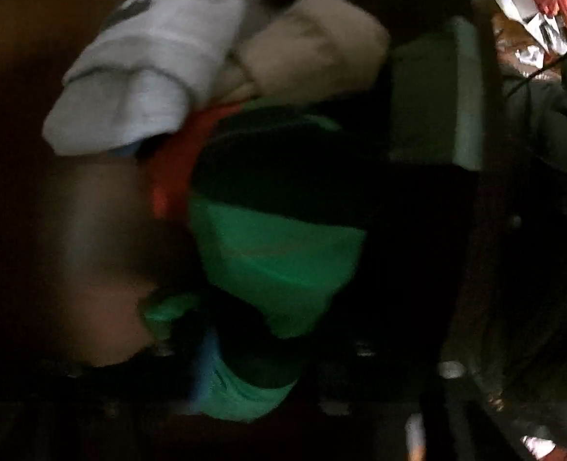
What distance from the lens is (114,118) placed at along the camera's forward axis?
0.087 metres

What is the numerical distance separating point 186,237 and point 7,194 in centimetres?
10.9

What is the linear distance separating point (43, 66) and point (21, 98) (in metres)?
0.022

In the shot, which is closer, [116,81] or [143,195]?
[116,81]

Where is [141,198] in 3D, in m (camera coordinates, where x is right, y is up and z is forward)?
(-0.071, 0.016, 0.137)

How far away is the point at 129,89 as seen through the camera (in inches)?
3.40

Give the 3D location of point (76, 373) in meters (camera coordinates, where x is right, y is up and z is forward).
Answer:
(-0.059, -0.043, 0.064)

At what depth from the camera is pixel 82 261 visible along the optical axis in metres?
0.130

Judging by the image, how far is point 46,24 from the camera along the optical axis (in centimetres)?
9.8

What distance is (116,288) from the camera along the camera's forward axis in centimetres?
13.9

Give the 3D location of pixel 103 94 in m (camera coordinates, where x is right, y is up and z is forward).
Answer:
(-0.066, 0.050, 0.087)

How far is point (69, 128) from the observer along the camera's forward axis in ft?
0.291

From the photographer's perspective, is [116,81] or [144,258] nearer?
[116,81]

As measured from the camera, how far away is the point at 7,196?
0.356 ft

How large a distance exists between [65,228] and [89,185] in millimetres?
27

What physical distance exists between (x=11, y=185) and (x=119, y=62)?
9.8cm

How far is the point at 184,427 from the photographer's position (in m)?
0.141

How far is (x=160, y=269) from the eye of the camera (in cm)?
14.5

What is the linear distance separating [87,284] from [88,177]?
57mm
